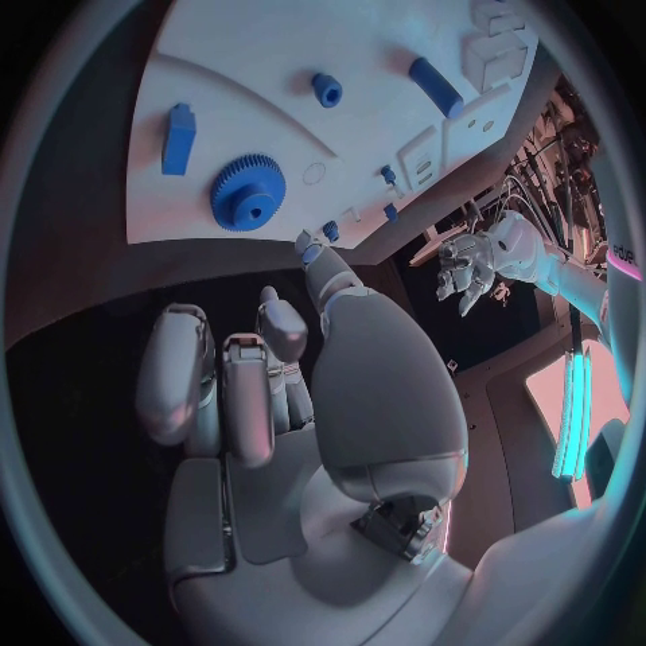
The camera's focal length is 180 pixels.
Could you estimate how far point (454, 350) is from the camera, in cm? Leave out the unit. 227.7
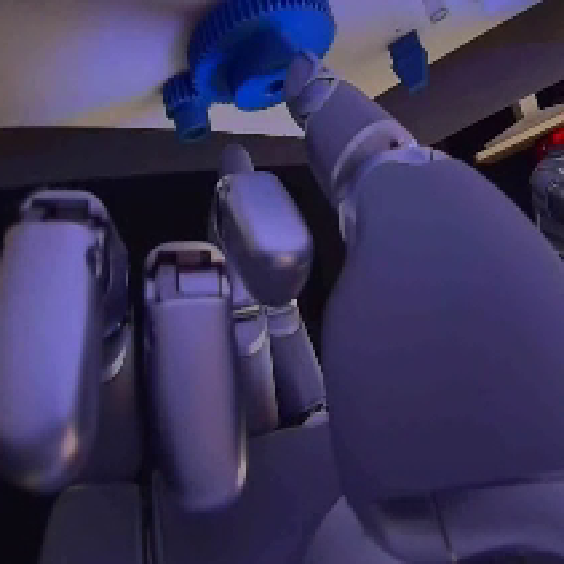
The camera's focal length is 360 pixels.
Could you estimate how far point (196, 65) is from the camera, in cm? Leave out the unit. 12.3
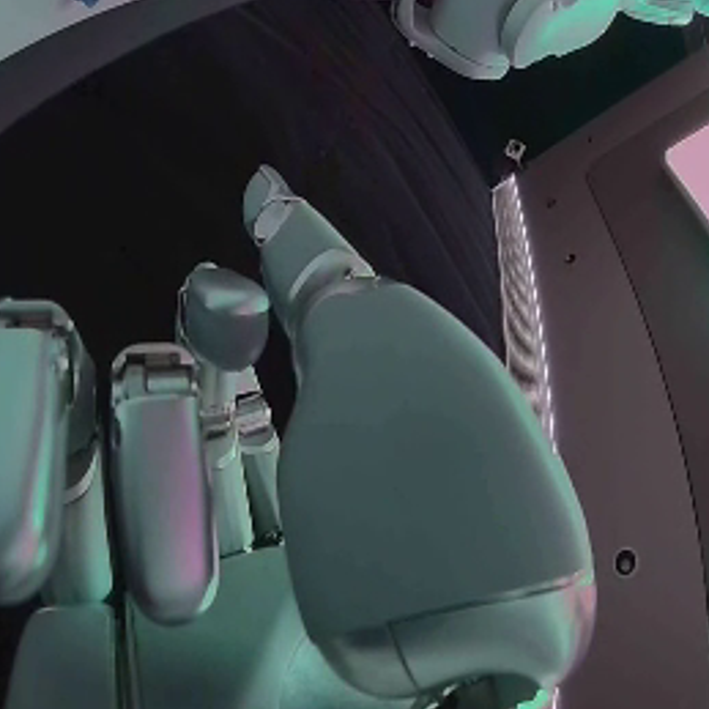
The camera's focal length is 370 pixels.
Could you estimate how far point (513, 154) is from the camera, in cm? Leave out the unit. 257.0
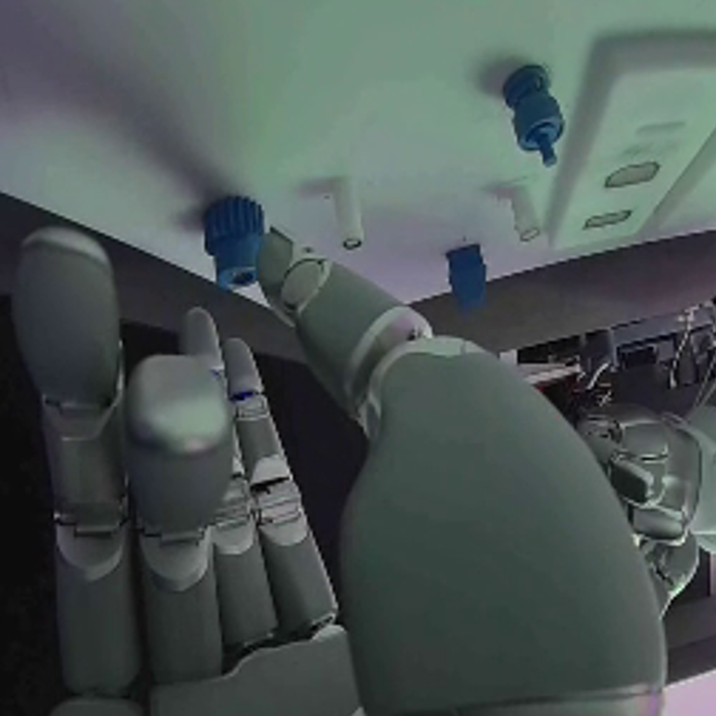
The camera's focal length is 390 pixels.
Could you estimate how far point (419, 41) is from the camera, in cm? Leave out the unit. 8.2
